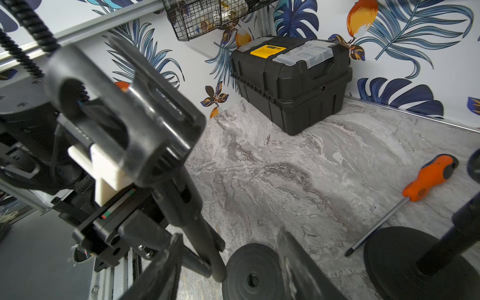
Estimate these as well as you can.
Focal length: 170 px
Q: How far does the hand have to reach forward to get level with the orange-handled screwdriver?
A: 17.3 centimeters
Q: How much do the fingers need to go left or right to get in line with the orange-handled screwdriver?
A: right 33.2 centimeters
